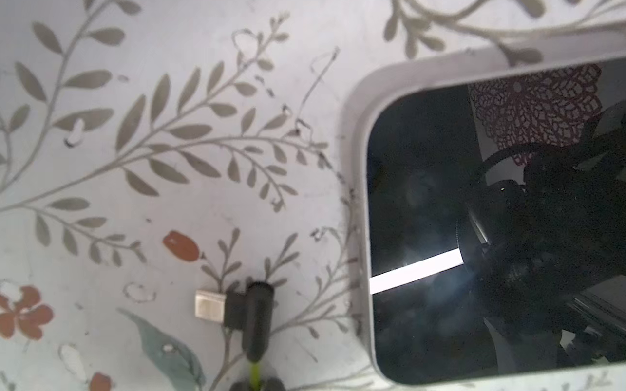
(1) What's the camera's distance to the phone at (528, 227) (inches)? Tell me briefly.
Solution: 3.5 inches or so.
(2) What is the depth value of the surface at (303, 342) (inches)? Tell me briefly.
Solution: That's 3.5 inches.
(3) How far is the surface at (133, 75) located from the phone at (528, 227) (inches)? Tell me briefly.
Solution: I get 3.9 inches.
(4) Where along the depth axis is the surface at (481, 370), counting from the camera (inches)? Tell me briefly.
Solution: It's 3.8 inches away.
